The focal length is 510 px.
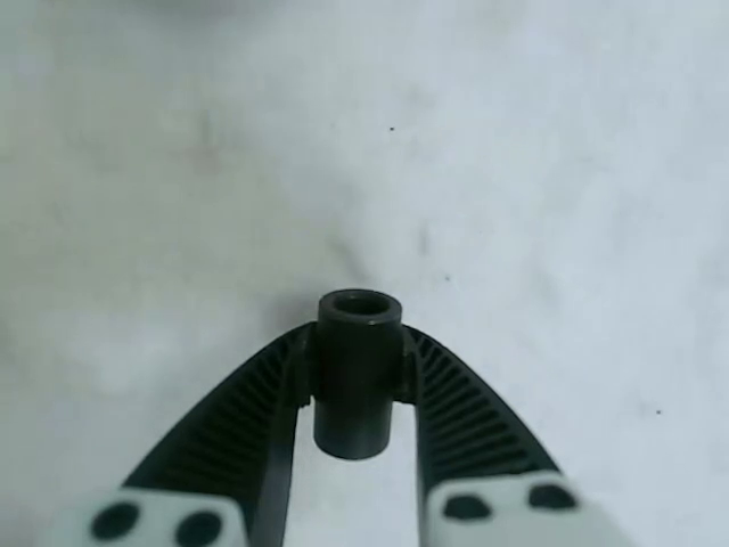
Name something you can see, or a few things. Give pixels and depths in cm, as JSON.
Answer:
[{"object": "sleeve", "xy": [355, 392], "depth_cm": 12.2}]

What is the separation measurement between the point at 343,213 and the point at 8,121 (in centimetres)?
9.1

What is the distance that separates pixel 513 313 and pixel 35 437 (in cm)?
14.8

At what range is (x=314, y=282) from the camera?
148 mm

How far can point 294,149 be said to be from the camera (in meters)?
0.138

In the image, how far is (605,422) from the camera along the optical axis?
164mm

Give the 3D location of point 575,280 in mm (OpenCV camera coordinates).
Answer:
(58, 2, 150)

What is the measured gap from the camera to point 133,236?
0.468 feet

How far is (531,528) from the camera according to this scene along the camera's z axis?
0.073 meters

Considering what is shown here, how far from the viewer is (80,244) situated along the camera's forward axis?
143 mm

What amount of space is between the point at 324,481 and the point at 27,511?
9.4 centimetres

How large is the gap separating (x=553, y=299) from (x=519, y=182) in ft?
0.119

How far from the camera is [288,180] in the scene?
140 mm

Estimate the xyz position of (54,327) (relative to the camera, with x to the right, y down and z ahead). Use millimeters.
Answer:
(-92, 15, 148)

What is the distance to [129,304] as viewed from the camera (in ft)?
0.484
